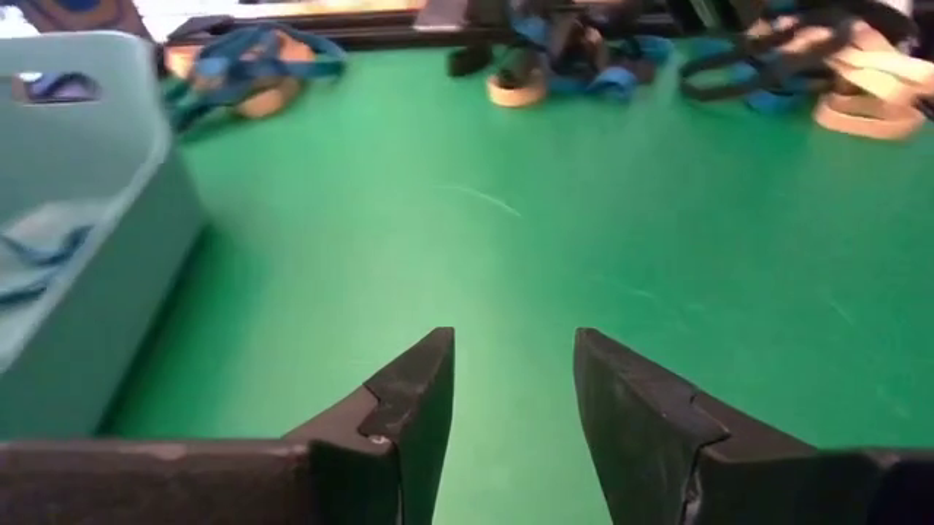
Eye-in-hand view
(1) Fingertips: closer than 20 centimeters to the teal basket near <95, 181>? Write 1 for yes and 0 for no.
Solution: 0
